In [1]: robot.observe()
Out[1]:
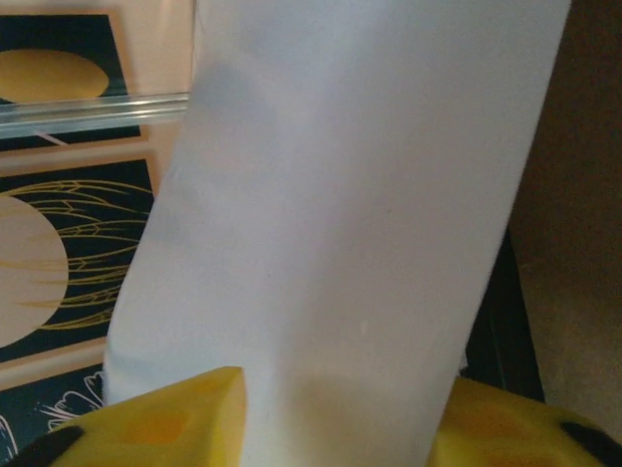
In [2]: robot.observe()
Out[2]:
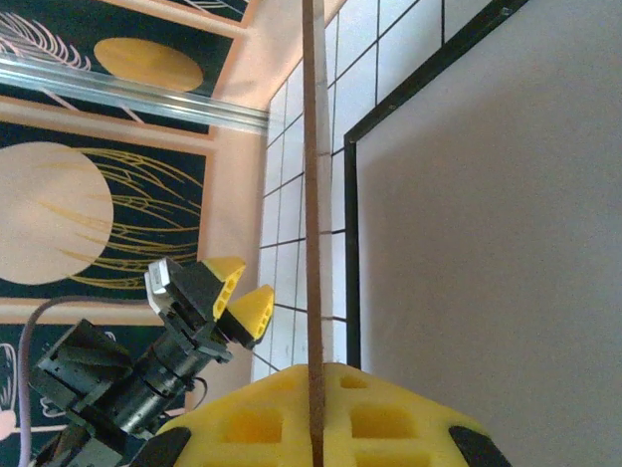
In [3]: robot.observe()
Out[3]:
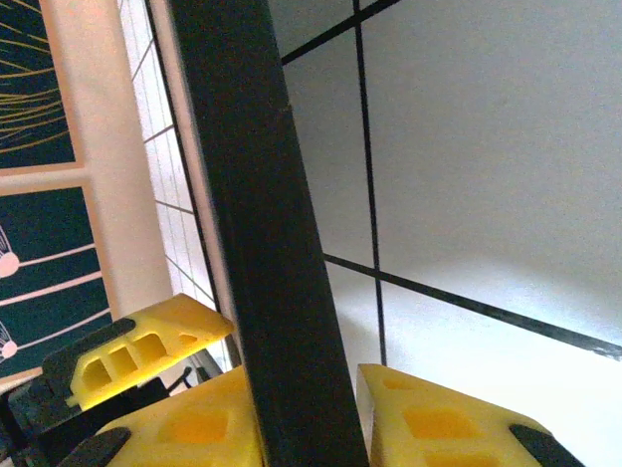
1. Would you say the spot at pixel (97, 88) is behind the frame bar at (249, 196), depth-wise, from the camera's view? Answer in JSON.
{"answer": true}
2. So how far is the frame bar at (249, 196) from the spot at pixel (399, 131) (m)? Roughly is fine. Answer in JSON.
{"answer_m": 0.09}
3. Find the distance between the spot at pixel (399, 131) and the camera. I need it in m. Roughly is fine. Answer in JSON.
{"answer_m": 0.14}
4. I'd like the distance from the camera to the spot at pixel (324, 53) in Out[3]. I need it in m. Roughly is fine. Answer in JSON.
{"answer_m": 0.17}
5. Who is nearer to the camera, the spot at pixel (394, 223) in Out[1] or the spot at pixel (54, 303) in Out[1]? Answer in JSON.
{"answer": "spot at pixel (394, 223) in Out[1]"}
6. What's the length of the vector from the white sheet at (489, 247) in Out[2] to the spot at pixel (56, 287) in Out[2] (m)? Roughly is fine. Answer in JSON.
{"answer_m": 0.72}
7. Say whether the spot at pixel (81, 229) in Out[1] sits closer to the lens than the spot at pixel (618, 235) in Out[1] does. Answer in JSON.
{"answer": false}
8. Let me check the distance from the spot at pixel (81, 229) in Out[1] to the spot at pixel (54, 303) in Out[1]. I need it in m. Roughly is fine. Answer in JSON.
{"answer_m": 0.13}
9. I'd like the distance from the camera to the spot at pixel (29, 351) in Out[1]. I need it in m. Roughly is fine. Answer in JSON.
{"answer_m": 0.64}
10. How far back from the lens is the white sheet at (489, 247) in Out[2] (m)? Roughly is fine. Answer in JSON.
{"answer_m": 0.26}
